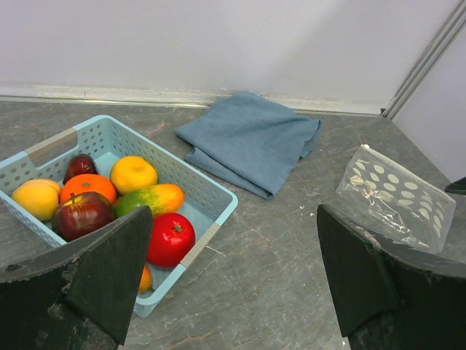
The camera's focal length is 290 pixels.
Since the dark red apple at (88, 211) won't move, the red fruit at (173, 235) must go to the left in the image to meet it.
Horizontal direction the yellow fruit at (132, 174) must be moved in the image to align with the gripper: right.
